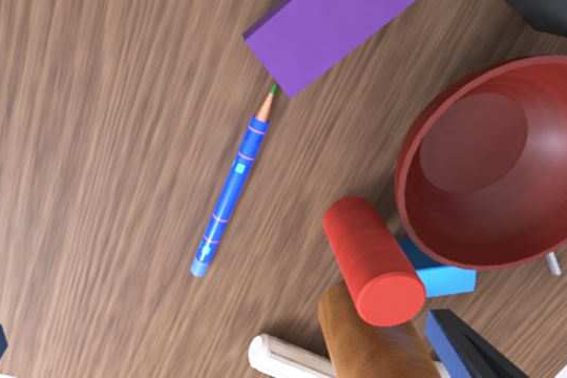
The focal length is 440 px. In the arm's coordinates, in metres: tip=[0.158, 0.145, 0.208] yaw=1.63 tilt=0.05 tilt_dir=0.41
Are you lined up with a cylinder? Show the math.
Cylinder: at (373, 264)
Going straight down, the gripper lands at: (215, 126)
Gap right in the image: about 0.067 m
Gap up in the image: about -0.045 m
Image right, in the arm's axes = (cos(yaw), sin(yaw)) = (cos(1.63), sin(1.63)) = (-0.059, 0.998)
Image up, in the arm's axes = (-sin(yaw), cos(yaw)) = (-0.998, -0.059)
Move = gap right * image right + gap up * image up = 0.067 * (-0.059, 0.998) + (-0.045) * (-0.998, -0.059) = (0.041, 0.070) m
Goal = tip + move = (0.158, 0.145) + (0.041, 0.070) = (0.199, 0.215) m
Distance to move = sqrt(0.041^2 + 0.070^2) = 0.081 m
Lined up (within 0.02 m)? 0.081 >= 0.02, so no
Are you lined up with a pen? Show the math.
Pen: at (233, 185)
Going straight down, the gripper lands at: (215, 126)
Gap right in the image: about 0.008 m
Gap up in the image: about -0.030 m
Image right, in the arm's axes = (cos(yaw), sin(yaw)) = (cos(1.63), sin(1.63)) = (-0.059, 0.998)
Image up, in the arm's axes = (-sin(yaw), cos(yaw)) = (-0.998, -0.059)
Move = gap right * image right + gap up * image up = 0.008 * (-0.059, 0.998) + (-0.030) * (-0.998, -0.059) = (0.029, 0.010) m
Goal = tip + move = (0.158, 0.145) + (0.029, 0.010) = (0.187, 0.155) m
Distance to move = sqrt(0.029^2 + 0.010^2) = 0.031 m
Lined up (within 0.02 m)? 0.031 >= 0.02, so no
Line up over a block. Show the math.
Block: at (314, 36)
Going straight down, the gripper lands at: (215, 126)
Gap right in the image: about 0.044 m
Gap up in the image: about 0.046 m
Image right, in the arm's axes = (cos(yaw), sin(yaw)) = (cos(1.63), sin(1.63)) = (-0.059, 0.998)
Image up, in the arm's axes = (-sin(yaw), cos(yaw)) = (-0.998, -0.059)
Move = gap right * image right + gap up * image up = 0.044 * (-0.059, 0.998) + 0.046 * (-0.998, -0.059) = (-0.049, 0.041) m
Goal = tip + move = (0.158, 0.145) + (-0.049, 0.041) = (0.109, 0.186) m
Distance to move = sqrt((-0.049)^2 + 0.041^2) = 0.064 m
Lined up already (within 0.02 m)? 0.064 >= 0.02, so no
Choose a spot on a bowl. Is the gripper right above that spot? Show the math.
Bowl: at (492, 166)
Going straight down, the gripper lands at: (215, 126)
Gap right in the image: about 0.151 m
Gap up in the image: about -0.027 m
Image right, in the arm's axes = (cos(yaw), sin(yaw)) = (cos(1.63), sin(1.63)) = (-0.059, 0.998)
Image up, in the arm's axes = (-sin(yaw), cos(yaw)) = (-0.998, -0.059)
Move = gap right * image right + gap up * image up = 0.151 * (-0.059, 0.998) + (-0.027) * (-0.998, -0.059) = (0.018, 0.152) m
Goal = tip + move = (0.158, 0.145) + (0.018, 0.152) = (0.176, 0.297) m
Distance to move = sqrt(0.018^2 + 0.152^2) = 0.153 m
Lined up (within 0.02 m)? 0.153 >= 0.02, so no
